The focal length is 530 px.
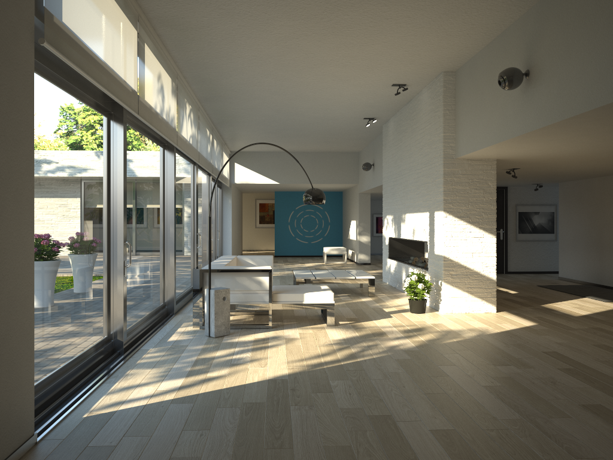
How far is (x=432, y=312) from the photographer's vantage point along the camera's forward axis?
673 centimetres

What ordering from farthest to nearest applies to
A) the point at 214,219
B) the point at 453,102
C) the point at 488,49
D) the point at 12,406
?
1. the point at 214,219
2. the point at 453,102
3. the point at 488,49
4. the point at 12,406

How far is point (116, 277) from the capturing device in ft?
15.3

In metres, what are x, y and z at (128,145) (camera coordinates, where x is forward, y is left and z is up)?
(4.97, 1.67, 0.72)

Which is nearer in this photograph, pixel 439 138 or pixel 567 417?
pixel 567 417

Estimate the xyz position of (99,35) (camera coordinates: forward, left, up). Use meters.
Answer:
(3.66, 1.43, 1.30)

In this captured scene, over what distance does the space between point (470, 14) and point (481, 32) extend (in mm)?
518

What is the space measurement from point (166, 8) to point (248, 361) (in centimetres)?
317

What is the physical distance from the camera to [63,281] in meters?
3.66

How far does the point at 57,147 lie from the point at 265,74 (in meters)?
3.74

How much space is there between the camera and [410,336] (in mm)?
5312

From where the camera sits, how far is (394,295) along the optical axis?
27.4 ft

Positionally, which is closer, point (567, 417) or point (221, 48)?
point (567, 417)

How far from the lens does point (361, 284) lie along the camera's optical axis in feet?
30.6

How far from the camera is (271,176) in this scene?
14267mm

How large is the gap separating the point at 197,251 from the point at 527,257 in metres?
7.54

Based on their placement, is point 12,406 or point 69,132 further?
point 69,132

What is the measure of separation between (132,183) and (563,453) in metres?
4.15

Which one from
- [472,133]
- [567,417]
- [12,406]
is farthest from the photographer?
[472,133]

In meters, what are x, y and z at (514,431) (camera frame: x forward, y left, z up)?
(2.90, -1.14, -1.14)

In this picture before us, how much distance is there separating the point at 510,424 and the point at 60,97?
3518mm

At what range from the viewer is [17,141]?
256cm

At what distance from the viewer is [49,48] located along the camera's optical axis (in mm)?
2849
